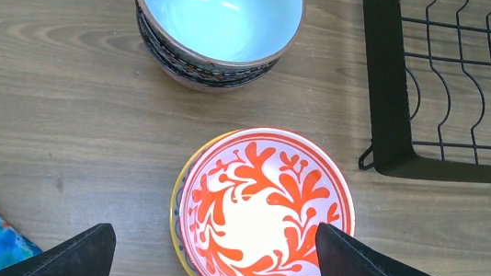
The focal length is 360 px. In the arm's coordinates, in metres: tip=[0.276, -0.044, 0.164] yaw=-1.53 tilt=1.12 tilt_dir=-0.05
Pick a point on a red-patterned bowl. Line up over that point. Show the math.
Red-patterned bowl: pixel (259, 215)
Spot straight below the gripper: (196, 246)
Error right in the image ≈ 0.050 m
Error up in the image ≈ 0.026 m
Image right, in the arm's axes = (cos(yaw), sin(yaw)) = (cos(-1.53), sin(-1.53)) = (0.041, -0.999)
Image up, in the arm's axes = (-sin(yaw), cos(yaw)) = (0.999, 0.041)
Move = error right · image right + error up · image up = 0.050 · (0.041, -0.999) + 0.026 · (0.999, 0.041) = (0.028, -0.049) m
New position = tip + move = (0.276, -0.044) + (0.028, -0.049) = (0.304, -0.093) m
Distance to move = √(0.028² + (-0.049)²) = 0.056 m
Lined up before moving (within 0.02 m)? 0.056 ≥ 0.02, so no
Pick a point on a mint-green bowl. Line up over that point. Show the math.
Mint-green bowl: pixel (217, 9)
Spot straight below the gripper: (196, 246)
Error right in the image ≈ 0.012 m
Error up in the image ≈ 0.177 m
Image right, in the arm's axes = (cos(yaw), sin(yaw)) = (cos(-1.53), sin(-1.53)) = (0.041, -0.999)
Image up, in the arm's axes = (-sin(yaw), cos(yaw)) = (0.999, 0.041)
Move = error right · image right + error up · image up = 0.012 · (0.041, -0.999) + 0.177 · (0.999, 0.041) = (0.177, -0.005) m
New position = tip + move = (0.276, -0.044) + (0.177, -0.005) = (0.453, -0.049) m
Distance to move = √(0.177² + (-0.005)²) = 0.177 m
Lined up before moving (within 0.02 m)? 0.177 ≥ 0.02, so no
